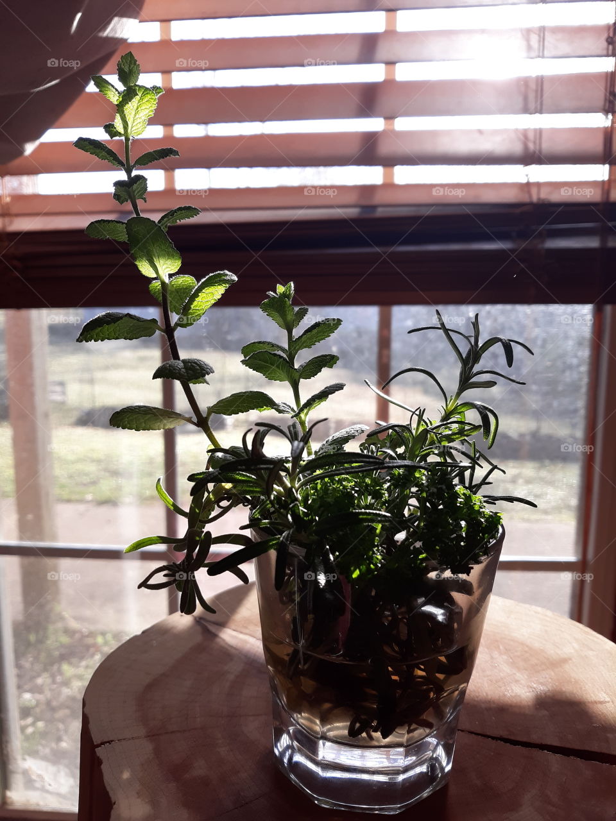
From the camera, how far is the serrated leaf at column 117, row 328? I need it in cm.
32.1 centimetres.
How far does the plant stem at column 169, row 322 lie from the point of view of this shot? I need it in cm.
32.6 centimetres.
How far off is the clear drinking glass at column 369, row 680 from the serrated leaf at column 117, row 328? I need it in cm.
15.5 centimetres.
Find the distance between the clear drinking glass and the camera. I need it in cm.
30.5 centimetres.
